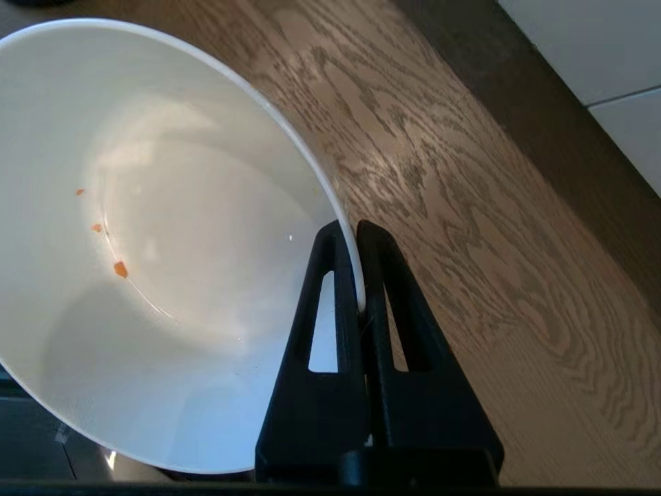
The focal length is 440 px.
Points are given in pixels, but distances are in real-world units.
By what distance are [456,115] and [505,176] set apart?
10.9 centimetres

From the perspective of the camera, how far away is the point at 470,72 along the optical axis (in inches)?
23.58

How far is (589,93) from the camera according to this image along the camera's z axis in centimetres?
47.4

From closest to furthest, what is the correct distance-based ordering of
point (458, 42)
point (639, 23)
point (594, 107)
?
1. point (639, 23)
2. point (594, 107)
3. point (458, 42)

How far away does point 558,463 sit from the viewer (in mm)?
690

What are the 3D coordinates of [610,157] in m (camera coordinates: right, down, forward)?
(0.389, -0.126, 0.624)

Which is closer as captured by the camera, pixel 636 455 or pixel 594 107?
pixel 594 107

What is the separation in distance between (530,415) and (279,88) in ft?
1.988

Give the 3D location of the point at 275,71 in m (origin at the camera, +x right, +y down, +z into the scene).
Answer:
(-0.076, -0.237, 0.593)

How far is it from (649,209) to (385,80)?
0.418 metres

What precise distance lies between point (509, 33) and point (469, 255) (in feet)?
0.990

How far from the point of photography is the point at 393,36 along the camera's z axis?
59.1 centimetres

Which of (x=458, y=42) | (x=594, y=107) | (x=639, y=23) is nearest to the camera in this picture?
(x=639, y=23)

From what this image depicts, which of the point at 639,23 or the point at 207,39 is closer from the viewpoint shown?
the point at 639,23

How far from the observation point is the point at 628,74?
0.409 meters

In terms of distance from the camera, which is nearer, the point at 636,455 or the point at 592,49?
the point at 592,49

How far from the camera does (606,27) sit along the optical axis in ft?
1.276

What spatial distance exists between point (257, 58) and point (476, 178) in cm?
34.1

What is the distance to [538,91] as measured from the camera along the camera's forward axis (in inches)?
23.84

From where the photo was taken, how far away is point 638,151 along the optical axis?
48.4cm

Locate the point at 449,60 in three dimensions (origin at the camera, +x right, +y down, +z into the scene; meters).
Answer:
(0.158, -0.251, 0.596)

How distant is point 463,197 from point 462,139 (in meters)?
0.079

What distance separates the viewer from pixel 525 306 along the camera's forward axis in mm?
652
